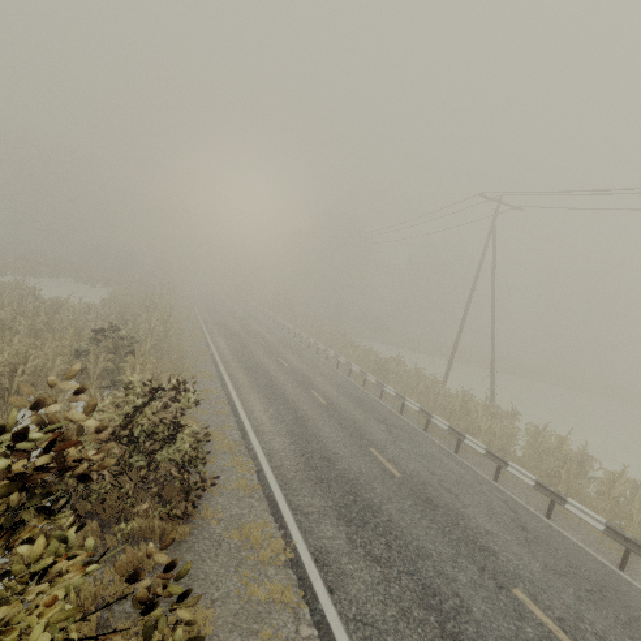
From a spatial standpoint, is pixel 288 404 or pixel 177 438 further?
pixel 288 404

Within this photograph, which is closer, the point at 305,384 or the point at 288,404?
the point at 288,404

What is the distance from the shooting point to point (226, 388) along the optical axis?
52.5 ft

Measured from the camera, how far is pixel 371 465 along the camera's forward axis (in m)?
11.3

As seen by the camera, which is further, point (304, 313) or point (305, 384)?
point (304, 313)

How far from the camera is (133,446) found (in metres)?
6.85

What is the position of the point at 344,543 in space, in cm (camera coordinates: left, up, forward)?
(-46, -419, 752)

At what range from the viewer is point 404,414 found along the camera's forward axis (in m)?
18.6

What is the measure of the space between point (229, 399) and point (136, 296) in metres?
20.4

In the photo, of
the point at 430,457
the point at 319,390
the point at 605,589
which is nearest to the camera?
the point at 605,589

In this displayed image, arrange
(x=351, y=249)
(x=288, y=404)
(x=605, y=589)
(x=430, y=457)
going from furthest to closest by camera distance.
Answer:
1. (x=351, y=249)
2. (x=288, y=404)
3. (x=430, y=457)
4. (x=605, y=589)

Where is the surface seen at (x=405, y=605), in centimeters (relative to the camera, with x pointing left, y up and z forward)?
(-134, -447, 624)

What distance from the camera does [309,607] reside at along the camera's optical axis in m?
5.99

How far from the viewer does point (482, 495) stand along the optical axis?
11.1 meters

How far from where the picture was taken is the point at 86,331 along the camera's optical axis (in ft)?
49.0

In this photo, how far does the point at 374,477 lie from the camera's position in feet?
34.7
